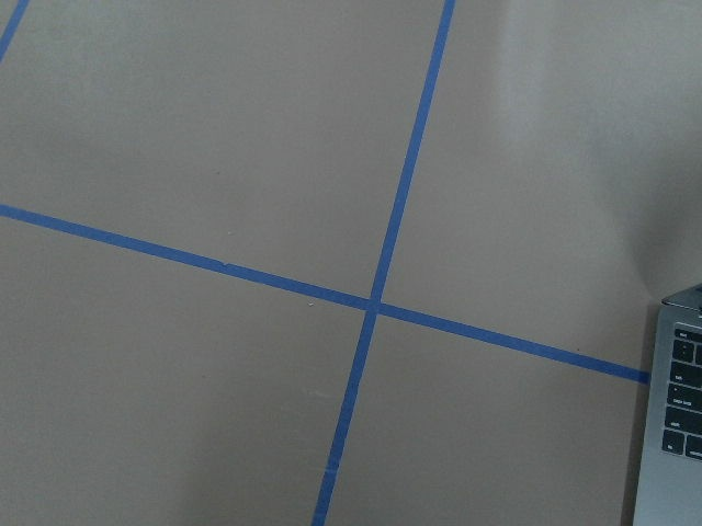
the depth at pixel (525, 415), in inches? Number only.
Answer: 17
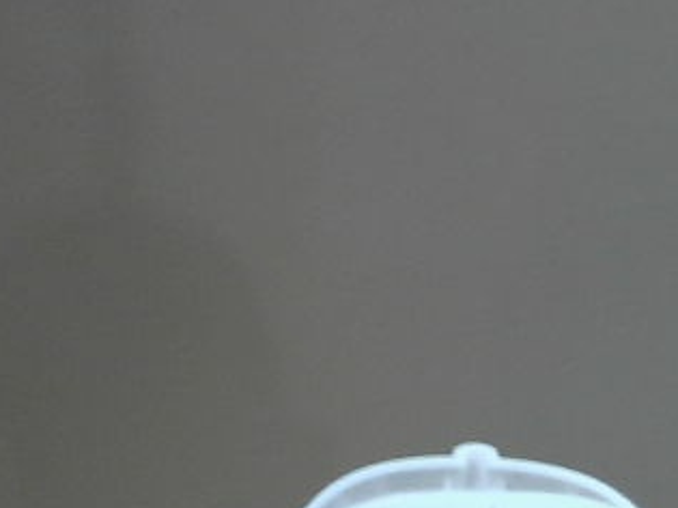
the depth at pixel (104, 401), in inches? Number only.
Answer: 8
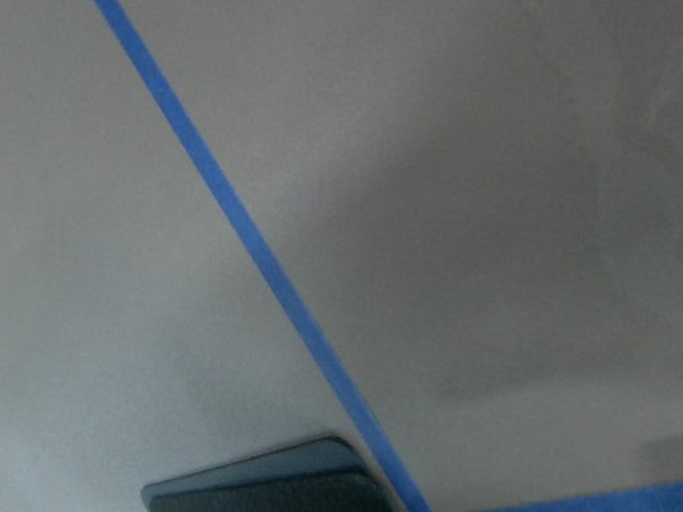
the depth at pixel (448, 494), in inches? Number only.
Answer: 8
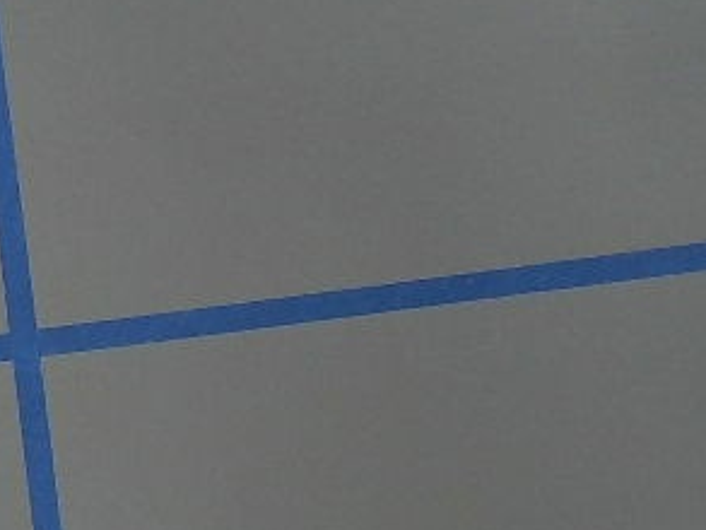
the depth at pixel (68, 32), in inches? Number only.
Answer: 16
